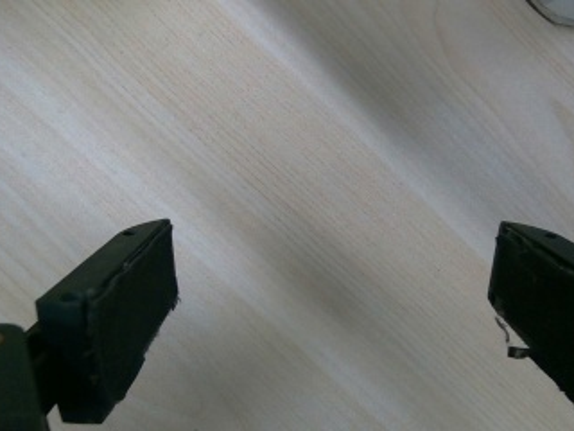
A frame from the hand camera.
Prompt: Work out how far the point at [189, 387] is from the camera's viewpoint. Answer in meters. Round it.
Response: Roughly 0.16 meters.

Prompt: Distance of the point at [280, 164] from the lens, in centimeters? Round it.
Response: Around 16 centimeters.

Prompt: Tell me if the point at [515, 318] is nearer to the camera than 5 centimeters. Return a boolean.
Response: false

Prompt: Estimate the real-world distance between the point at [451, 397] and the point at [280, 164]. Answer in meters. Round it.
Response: Just about 0.12 meters.

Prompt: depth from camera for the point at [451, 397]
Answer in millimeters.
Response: Roughly 166 millimeters.

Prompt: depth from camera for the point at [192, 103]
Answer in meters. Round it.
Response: 0.16 meters, roughly.

